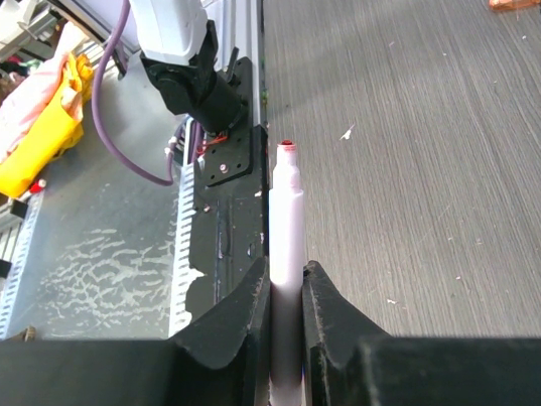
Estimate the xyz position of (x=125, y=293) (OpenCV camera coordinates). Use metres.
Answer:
(-0.180, 0.113, 0.549)

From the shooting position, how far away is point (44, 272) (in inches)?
26.81

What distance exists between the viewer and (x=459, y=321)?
0.32 meters

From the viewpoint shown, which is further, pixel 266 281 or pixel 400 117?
pixel 400 117

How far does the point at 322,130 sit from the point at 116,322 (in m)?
0.34

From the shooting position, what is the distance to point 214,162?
1.816ft

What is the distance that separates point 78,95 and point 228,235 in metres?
0.47

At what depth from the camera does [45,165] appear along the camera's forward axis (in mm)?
809

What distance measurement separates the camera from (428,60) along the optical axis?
1.469 ft

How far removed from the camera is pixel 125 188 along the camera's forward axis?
65.7 cm

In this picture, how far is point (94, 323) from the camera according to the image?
55.6cm

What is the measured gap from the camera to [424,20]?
475 millimetres

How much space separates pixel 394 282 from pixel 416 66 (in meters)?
0.23

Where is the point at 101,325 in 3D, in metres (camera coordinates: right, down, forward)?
(-0.210, 0.153, 0.548)

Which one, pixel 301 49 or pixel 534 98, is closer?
pixel 534 98

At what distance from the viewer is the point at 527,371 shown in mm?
31

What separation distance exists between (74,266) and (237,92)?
13.50 inches

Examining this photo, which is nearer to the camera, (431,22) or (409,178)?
(409,178)

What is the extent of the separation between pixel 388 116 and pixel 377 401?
44.0 centimetres

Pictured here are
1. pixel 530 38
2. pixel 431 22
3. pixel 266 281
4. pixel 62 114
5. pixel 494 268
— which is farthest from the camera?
pixel 62 114

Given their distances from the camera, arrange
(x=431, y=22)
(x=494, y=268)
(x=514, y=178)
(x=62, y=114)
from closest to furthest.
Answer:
1. (x=494, y=268)
2. (x=514, y=178)
3. (x=431, y=22)
4. (x=62, y=114)

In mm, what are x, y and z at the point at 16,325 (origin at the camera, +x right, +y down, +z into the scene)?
(-376, 183, 657)

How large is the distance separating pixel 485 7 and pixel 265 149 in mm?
280
